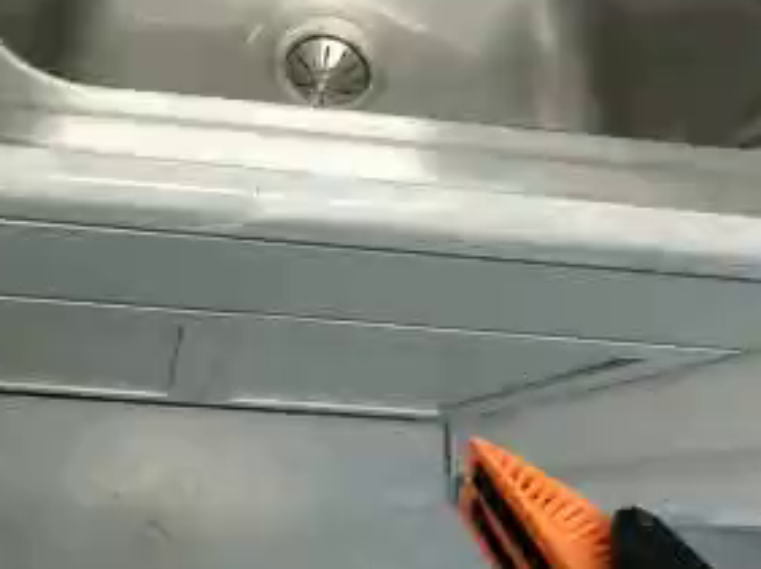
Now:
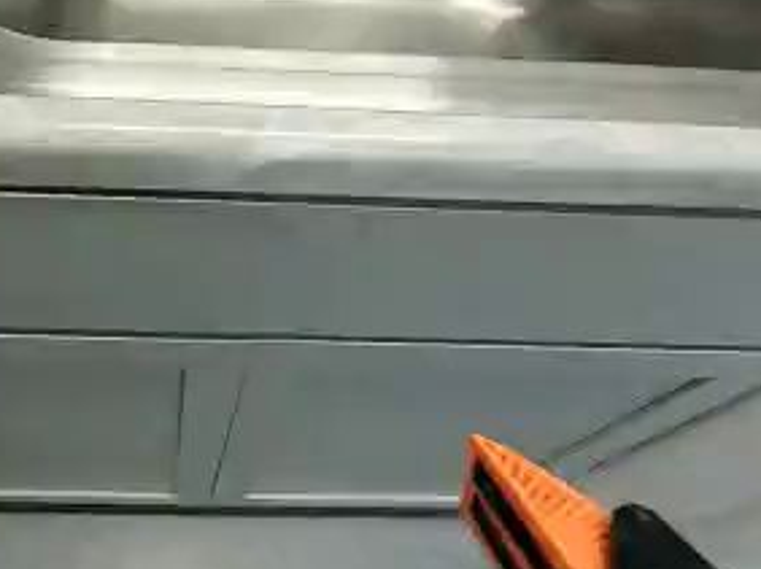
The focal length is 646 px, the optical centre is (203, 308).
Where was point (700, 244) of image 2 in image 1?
[637, 283]
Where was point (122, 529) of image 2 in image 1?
[118, 412]
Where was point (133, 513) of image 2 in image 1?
[128, 399]
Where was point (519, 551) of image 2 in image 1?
on the gripper
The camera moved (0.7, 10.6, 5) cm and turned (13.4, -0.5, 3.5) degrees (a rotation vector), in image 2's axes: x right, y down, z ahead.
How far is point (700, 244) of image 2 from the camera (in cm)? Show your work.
In image 1: (637, 283)
Lens distortion: small
Without the rotation = (637, 283) rotated by (-13.4, 0.5, -3.5) degrees = (654, 408)
Shift in y = 408 - 244 = 164 px
Pixels from centre = 408 - 308 = 100 px
Depth = (focal length * move down - pixels from centre * move ahead) / shift = (646 * 10.6 - 100 * 5) / 164 = (6847.6 - 500) / 164 = 6347.6 / 164 = 38.7 cm
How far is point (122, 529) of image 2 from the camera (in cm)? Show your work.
In image 1: (118, 412)
Lens distortion: small
Without the rotation = (118, 412) rotated by (-13.4, 0.5, -3.5) degrees = (130, 581)
Shift in y = 581 - 529 = 52 px
Pixels from centre = 581 - 308 = 273 px
Depth = (focal length * move down - pixels from centre * move ahead) / shift = (646 * 10.6 - 273 * 5) / 52 = (6847.6 - 1365) / 52 = 5482.6 / 52 = 105.4 cm
